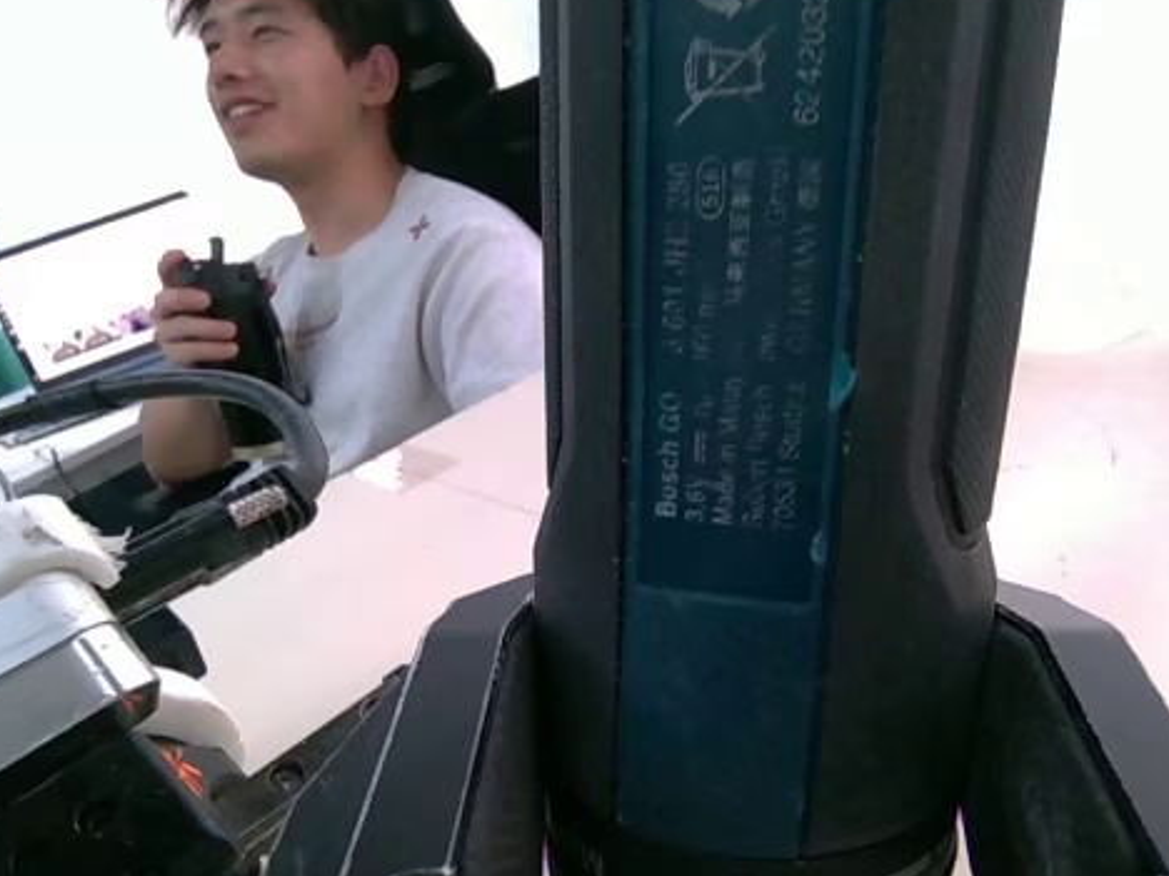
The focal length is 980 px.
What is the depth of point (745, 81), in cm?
6.0
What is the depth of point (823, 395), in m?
0.065
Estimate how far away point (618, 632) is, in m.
0.074
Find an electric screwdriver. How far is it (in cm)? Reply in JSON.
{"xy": [793, 168], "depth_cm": 6.1}
